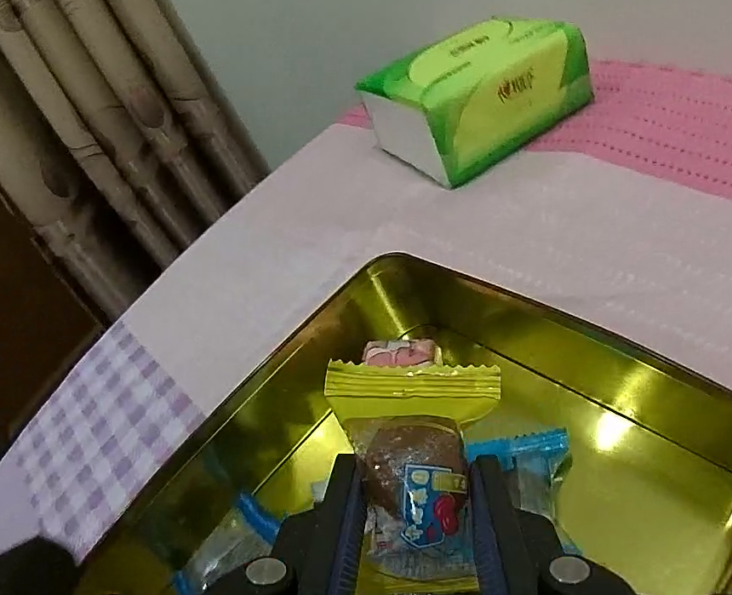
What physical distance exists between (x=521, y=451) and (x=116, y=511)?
21.8 cm

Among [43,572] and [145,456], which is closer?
[43,572]

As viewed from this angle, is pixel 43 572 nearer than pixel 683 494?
Yes

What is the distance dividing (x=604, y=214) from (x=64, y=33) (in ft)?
2.867

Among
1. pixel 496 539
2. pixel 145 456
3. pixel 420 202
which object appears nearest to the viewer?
pixel 496 539

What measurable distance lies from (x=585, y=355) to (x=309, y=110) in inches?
27.13

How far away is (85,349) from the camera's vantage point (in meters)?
0.995

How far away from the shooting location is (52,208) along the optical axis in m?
0.779

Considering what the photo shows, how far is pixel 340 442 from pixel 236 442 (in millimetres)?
44

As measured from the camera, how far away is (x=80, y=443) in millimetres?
301

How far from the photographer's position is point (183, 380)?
29.6 centimetres

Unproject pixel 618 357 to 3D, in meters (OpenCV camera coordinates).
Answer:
(0.078, 0.018, 0.148)

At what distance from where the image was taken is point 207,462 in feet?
0.642

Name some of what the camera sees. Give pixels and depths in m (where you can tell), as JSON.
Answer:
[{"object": "shallow gold tin tray", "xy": [667, 381], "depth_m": 0.136}, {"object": "green tissue box", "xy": [488, 100], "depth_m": 0.294}, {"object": "yellow-wrapped brown cake", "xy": [412, 441], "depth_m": 0.110}, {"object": "pink-and-white packet", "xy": [399, 353]}]

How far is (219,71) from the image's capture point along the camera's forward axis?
85.4 cm

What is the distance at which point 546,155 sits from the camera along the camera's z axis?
1.002 ft

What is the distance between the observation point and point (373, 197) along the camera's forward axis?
0.346 metres

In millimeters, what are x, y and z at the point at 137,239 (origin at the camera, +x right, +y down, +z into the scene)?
(-420, -111, 897)
